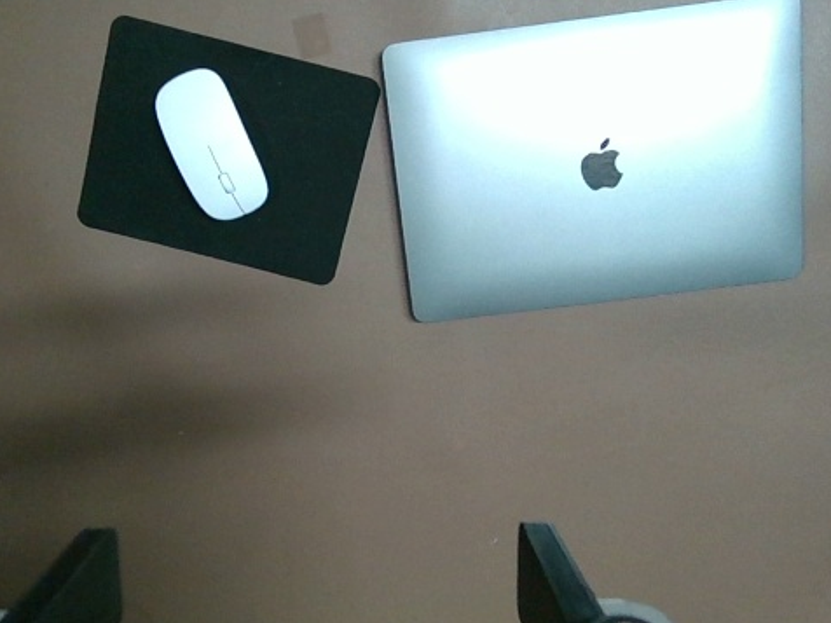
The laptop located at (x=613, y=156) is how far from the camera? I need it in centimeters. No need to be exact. 50 centimeters
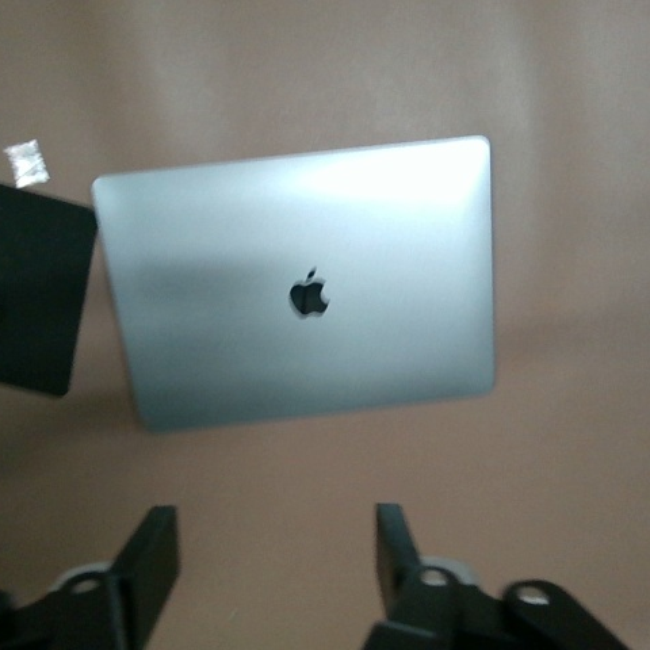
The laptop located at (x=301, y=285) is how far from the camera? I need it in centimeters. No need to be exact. 42 centimeters
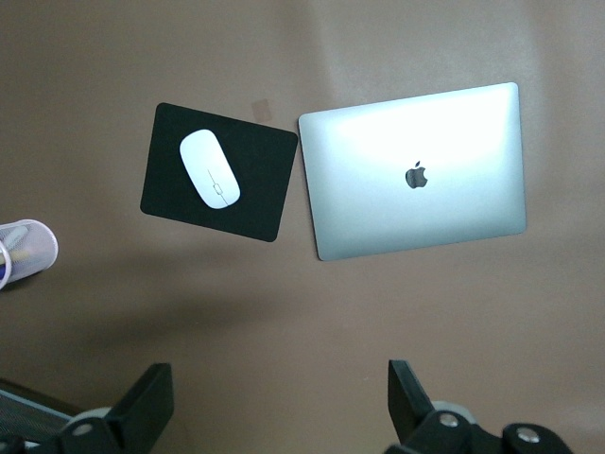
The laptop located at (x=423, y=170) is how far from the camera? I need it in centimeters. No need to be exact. 51 centimeters
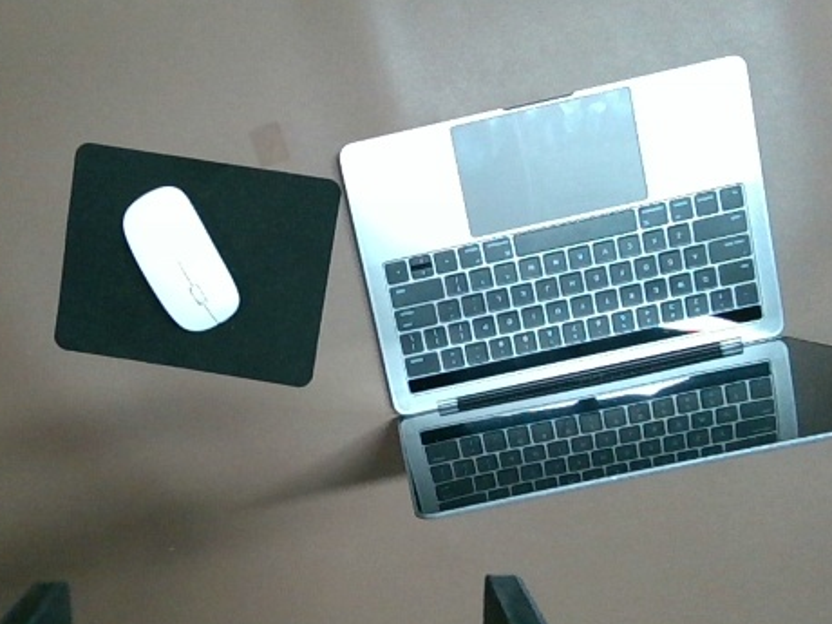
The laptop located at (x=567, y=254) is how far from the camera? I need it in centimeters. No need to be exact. 52 centimeters
